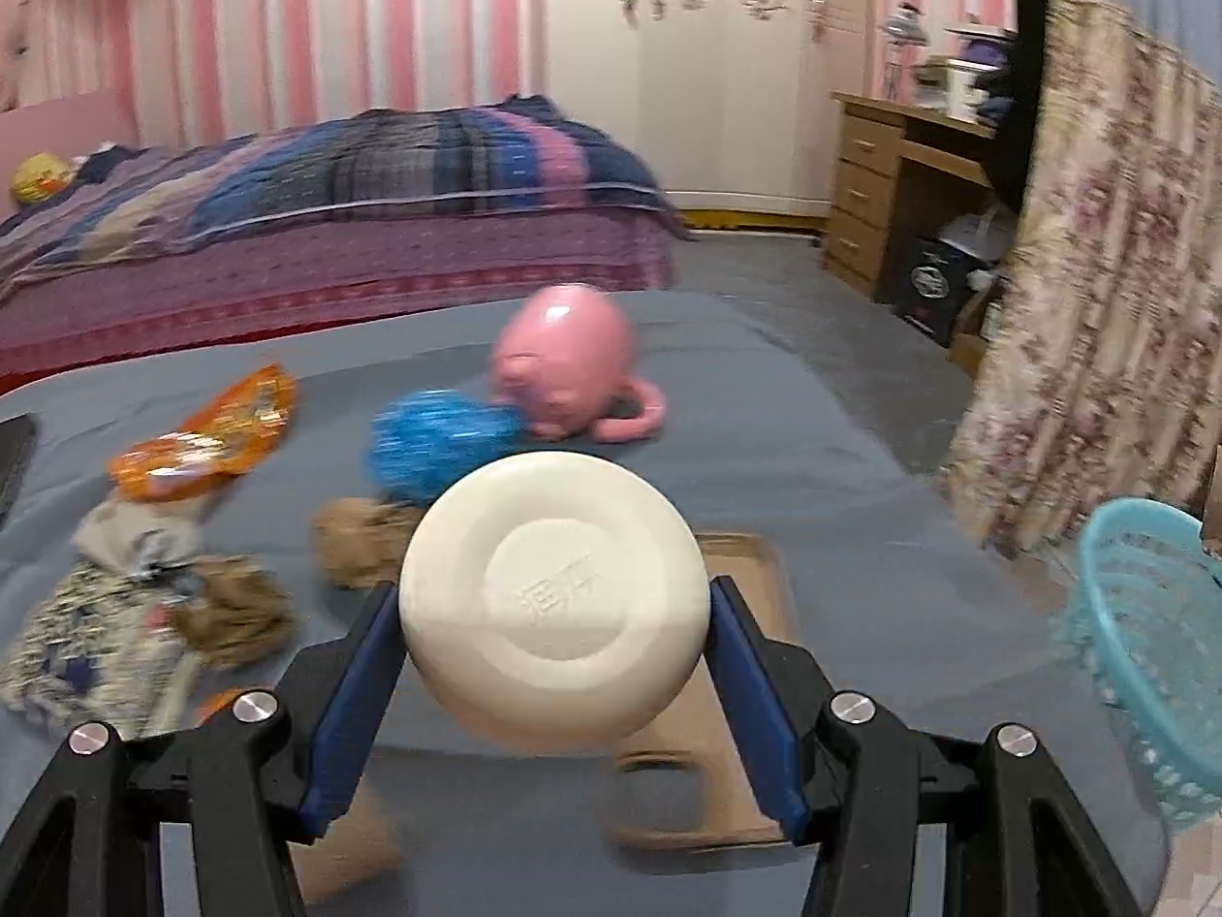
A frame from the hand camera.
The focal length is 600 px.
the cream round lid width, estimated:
6 centimeters
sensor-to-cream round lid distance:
10 centimeters
